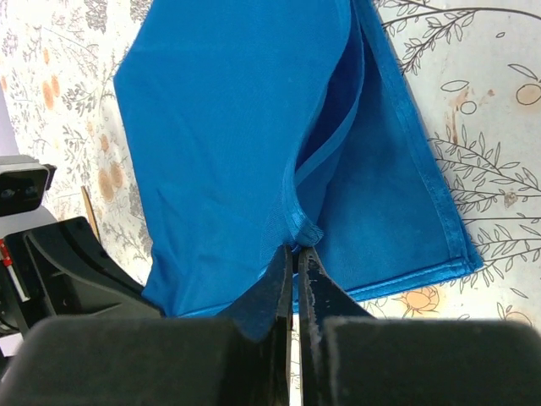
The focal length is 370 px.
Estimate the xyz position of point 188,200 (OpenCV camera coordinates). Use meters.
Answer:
(-0.067, -0.002, 0.311)

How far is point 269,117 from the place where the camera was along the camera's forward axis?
0.232 metres

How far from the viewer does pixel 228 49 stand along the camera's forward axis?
245 millimetres

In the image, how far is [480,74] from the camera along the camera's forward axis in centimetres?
14.3

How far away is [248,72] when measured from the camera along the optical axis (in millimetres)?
237

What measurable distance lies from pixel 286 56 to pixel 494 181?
13.1 centimetres

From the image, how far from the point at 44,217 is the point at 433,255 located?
30.4 centimetres

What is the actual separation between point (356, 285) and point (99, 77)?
1.129ft

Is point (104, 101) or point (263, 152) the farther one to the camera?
point (104, 101)

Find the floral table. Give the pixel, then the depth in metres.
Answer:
(528, 170), 0.137 metres

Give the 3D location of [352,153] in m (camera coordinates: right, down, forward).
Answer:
(0.043, -0.026, 0.189)

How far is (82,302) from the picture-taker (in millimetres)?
291

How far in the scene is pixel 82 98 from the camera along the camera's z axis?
44.0cm

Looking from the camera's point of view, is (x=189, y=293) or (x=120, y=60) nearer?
(x=189, y=293)

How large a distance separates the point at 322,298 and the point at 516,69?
12.0 cm

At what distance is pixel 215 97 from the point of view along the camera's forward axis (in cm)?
26.4

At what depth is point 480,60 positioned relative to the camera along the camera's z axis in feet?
0.465

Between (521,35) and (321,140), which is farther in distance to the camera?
(321,140)
